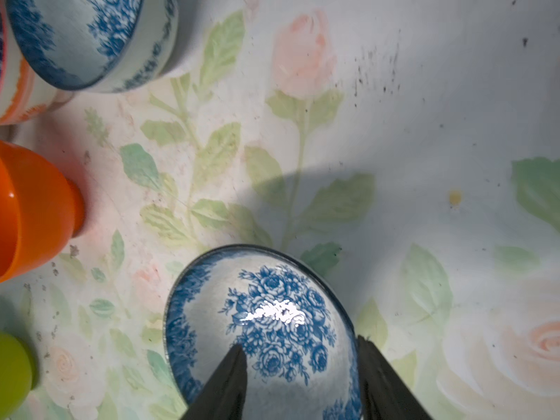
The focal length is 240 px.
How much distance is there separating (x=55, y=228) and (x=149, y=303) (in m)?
0.096

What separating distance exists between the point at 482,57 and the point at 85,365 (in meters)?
0.439

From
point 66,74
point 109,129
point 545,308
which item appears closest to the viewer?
point 545,308

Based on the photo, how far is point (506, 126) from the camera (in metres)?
0.124

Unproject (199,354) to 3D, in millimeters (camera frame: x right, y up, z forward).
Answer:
(-53, -90, 159)

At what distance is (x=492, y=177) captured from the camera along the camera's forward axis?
128mm

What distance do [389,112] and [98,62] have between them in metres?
0.208

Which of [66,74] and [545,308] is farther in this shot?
[66,74]

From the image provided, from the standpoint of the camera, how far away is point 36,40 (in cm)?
17.3

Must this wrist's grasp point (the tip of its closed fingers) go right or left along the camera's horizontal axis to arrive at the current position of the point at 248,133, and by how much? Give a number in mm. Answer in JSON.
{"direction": "left", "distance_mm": 30}

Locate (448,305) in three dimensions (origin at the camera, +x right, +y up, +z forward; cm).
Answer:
(10.7, -5.6, 14.1)

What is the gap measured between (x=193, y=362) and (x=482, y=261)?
0.190 meters

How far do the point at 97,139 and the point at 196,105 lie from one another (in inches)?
4.49

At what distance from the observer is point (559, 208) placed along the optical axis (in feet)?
0.385

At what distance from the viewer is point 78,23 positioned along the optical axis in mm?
186

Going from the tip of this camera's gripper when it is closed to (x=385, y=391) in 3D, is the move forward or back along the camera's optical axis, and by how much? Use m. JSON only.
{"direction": "back", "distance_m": 0.031}

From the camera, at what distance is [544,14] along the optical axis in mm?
115

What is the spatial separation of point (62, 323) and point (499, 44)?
1.485 ft

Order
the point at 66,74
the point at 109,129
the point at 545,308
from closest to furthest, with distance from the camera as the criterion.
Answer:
the point at 545,308 < the point at 66,74 < the point at 109,129

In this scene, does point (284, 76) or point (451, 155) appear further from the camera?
point (284, 76)

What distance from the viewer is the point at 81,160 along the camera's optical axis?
24.9cm

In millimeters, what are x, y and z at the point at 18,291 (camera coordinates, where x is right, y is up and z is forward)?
(-322, -95, 314)

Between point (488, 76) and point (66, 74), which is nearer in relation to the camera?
point (488, 76)

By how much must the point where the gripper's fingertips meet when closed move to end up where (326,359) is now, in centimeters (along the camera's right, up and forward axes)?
(2.3, -3.9, 5.9)

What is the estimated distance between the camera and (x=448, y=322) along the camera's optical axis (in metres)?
0.141

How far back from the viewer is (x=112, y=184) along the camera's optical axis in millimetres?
237

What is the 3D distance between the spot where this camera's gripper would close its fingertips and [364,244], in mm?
87
